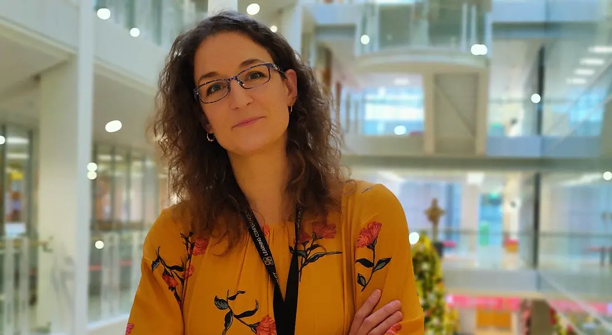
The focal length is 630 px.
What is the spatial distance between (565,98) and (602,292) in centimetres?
535

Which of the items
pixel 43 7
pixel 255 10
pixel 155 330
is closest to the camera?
pixel 155 330

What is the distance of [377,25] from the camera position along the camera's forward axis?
11.7 meters

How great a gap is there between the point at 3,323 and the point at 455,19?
8795 millimetres

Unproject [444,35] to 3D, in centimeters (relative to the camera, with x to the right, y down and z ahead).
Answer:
(247, -235, 1127)

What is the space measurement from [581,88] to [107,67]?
7765 millimetres

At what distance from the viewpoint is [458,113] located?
14250mm

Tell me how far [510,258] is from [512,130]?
10.5ft

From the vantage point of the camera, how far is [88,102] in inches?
200

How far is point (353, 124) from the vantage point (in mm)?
14812

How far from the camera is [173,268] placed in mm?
1643

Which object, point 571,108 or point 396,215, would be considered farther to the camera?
point 571,108

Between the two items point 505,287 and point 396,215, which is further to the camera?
point 505,287

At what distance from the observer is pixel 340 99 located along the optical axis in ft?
41.2

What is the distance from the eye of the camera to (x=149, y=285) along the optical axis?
5.41 feet

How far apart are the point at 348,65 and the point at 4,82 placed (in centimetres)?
988

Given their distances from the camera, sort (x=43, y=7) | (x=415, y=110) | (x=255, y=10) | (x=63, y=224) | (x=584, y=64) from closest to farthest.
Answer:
(x=255, y=10), (x=43, y=7), (x=63, y=224), (x=584, y=64), (x=415, y=110)

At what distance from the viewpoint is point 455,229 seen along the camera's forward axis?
15.9 m

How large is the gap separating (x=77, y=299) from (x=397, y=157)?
11823 mm

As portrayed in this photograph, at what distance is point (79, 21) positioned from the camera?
186 inches

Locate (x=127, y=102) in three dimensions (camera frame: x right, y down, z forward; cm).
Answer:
(-161, -58, 569)

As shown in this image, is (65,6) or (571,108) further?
(571,108)

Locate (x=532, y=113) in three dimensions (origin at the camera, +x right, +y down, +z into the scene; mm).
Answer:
(5660, -1340, 15797)
